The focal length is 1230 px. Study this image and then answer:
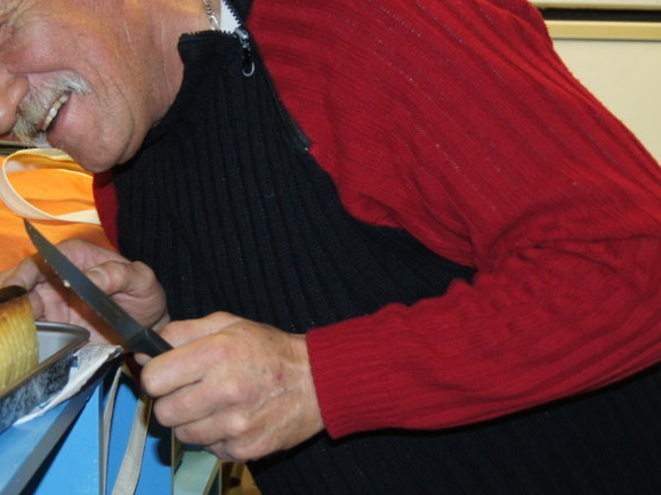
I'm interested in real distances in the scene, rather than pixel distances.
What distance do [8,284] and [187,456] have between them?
28.4 inches

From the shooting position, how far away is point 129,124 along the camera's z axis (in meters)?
1.12

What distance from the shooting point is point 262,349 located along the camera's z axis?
0.93 m

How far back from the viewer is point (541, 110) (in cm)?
93

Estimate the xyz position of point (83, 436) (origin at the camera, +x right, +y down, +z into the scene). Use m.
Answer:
(-0.21, 0.16, 1.05)

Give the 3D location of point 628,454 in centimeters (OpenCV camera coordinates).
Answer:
(26, 18, 112)

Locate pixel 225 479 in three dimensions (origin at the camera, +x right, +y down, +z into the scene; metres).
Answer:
(-0.20, 0.45, 2.38)

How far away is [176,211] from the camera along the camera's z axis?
121 cm

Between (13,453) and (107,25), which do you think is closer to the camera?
(13,453)

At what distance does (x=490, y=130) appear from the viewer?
93 cm

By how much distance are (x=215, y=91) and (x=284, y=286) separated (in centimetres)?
19

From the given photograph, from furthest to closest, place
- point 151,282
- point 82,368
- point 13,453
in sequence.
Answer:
point 151,282, point 82,368, point 13,453

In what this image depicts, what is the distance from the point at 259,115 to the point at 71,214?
0.55m

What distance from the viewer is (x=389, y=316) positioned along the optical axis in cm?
95

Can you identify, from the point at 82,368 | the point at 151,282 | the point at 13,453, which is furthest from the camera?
the point at 151,282

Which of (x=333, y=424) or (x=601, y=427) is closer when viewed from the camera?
(x=333, y=424)

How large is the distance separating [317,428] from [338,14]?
13.3 inches

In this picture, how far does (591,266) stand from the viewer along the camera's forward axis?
906 mm

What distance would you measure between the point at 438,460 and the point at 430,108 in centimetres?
33

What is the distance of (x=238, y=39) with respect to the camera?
1.10 m

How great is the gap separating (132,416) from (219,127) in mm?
444

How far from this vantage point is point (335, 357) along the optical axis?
0.94m

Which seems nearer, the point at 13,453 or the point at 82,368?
the point at 13,453
